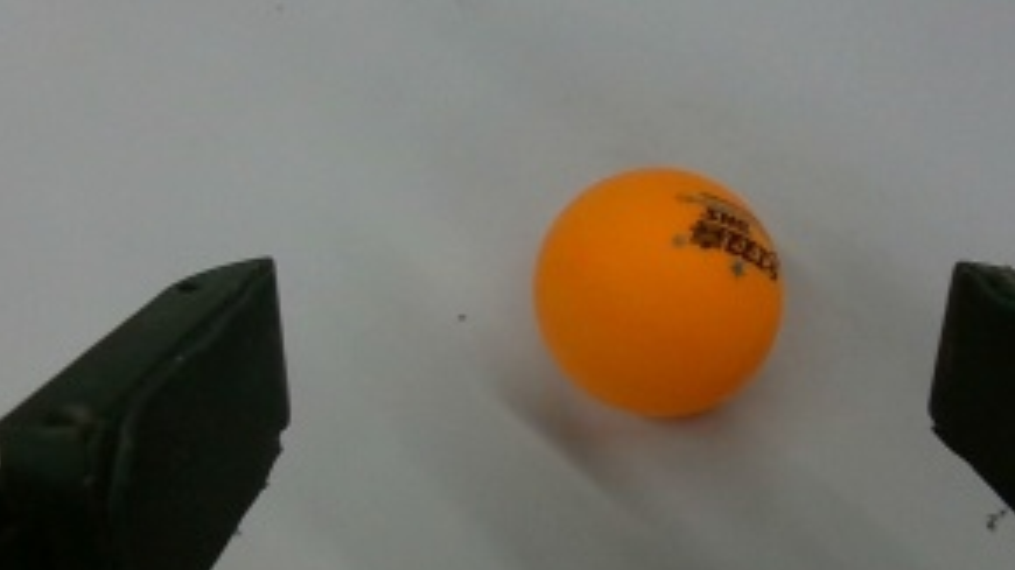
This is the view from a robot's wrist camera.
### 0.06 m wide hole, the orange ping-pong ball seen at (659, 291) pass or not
yep

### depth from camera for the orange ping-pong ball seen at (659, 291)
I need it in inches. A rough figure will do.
4 in

